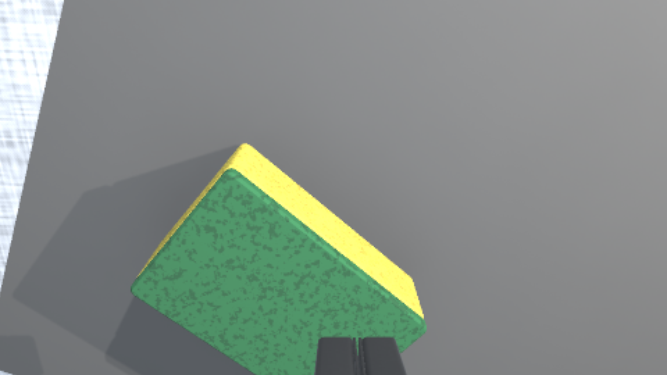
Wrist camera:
Left or right of the claw is the point at 95,165? Use a full sentence.
To bring the tool in line with the point at 95,165, nudge it left.
Measure how far the sponge is from the gripper's fingertips. Measure in cm. Use a full sentence.
The gap from the gripper tips to the sponge is around 5.4 centimeters.
For this image, determine the depth of the point at 95,165. Measure in cm. Use a full sentence.
The distance between the lens and the point at 95,165 is 20.3 centimeters.
